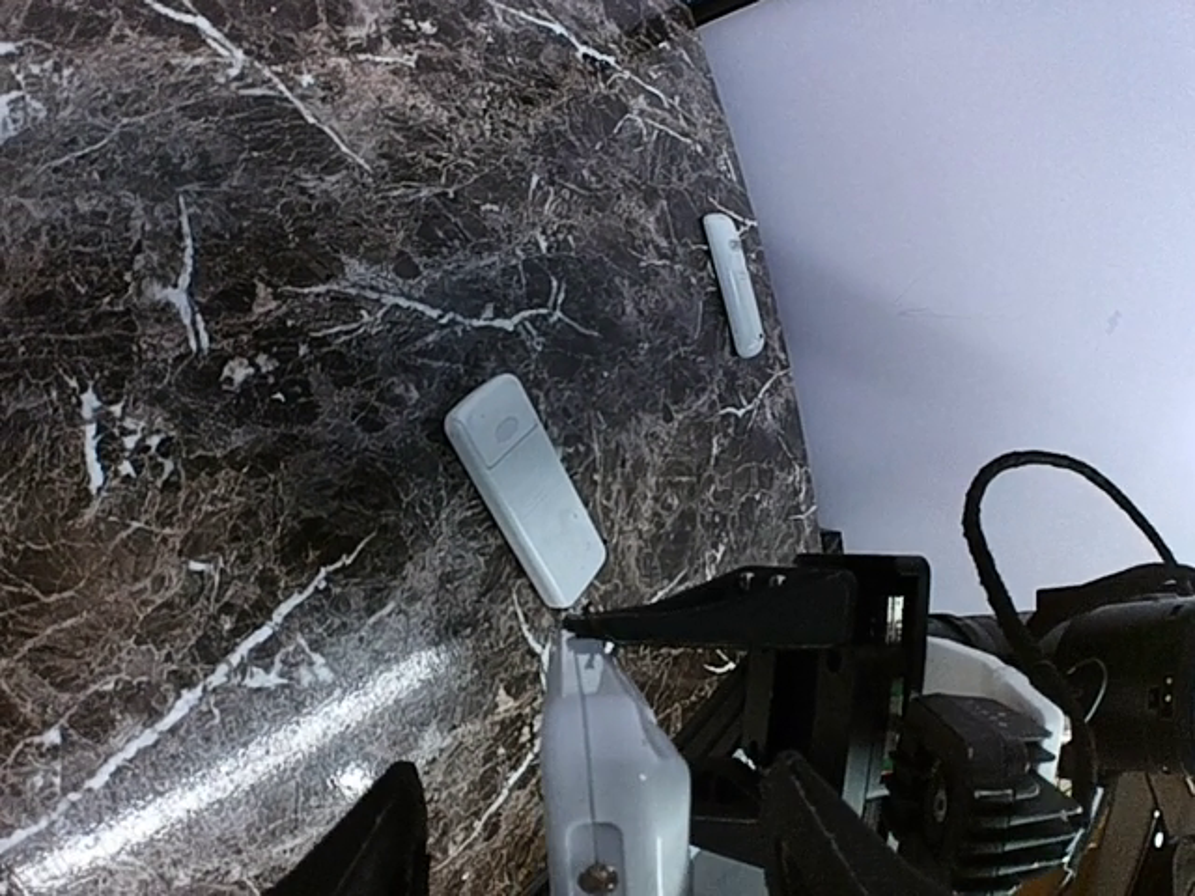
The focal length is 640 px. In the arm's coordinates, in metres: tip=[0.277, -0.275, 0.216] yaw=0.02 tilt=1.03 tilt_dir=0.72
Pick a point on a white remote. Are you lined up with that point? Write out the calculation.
White remote: pixel (495, 430)
Spot straight below the gripper: (597, 789)
Offset right in the picture ≈ 0.146 m, ignoring height (the point only appears left of the landing spot because of the viewpoint)
Offset up in the picture ≈ 0.105 m
Picture right, in the arm's axes = (cos(yaw), sin(yaw)) = (cos(0.02), sin(0.02)) = (1.000, 0.020)
Picture up, in the arm's axes = (-sin(yaw), cos(yaw)) = (-0.020, 1.000)
Move = offset right × picture right + offset up × picture up = 0.146 × (1.000, 0.020) + 0.105 × (-0.020, 1.000) = (0.144, 0.108) m
Target = tip + move = (0.277, -0.275) + (0.144, 0.108) = (0.421, -0.167) m
Length of the move = √(0.144² + 0.108²) = 0.180 m
Lined up (within 0.02 m)? 0.180 ≥ 0.02, so no
